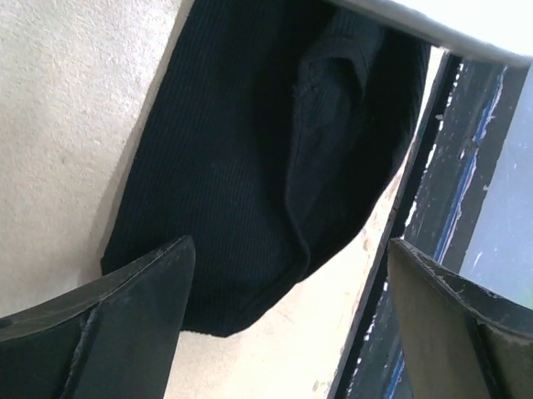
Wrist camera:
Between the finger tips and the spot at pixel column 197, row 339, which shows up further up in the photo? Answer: the finger tips
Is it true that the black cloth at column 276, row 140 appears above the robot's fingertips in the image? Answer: yes
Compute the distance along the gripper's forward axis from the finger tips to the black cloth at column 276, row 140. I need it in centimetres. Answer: 5.5 cm
